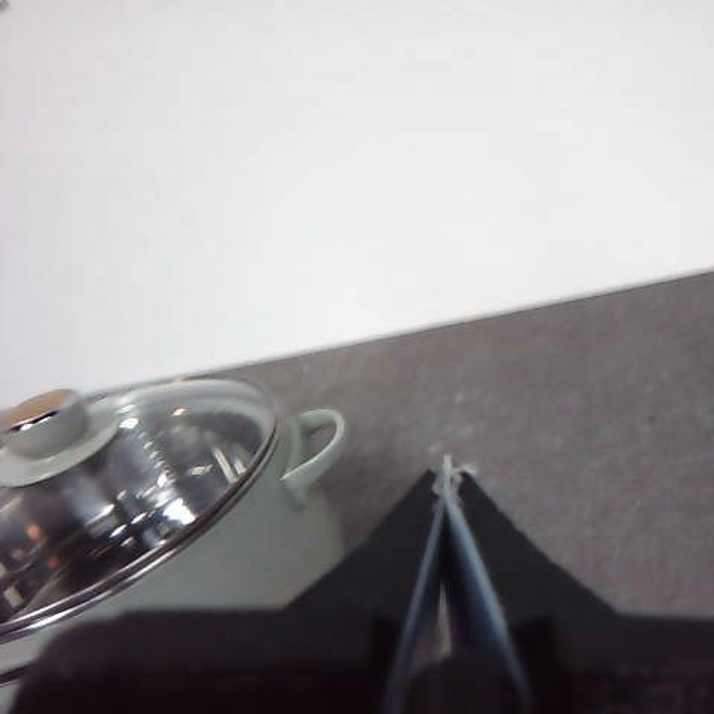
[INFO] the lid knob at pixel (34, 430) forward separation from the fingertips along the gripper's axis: 21.1 cm
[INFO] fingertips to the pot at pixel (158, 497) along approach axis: 30.1 cm
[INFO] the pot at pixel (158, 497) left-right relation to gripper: left
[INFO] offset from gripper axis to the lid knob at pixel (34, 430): left 22.5 cm; down 9.8 cm
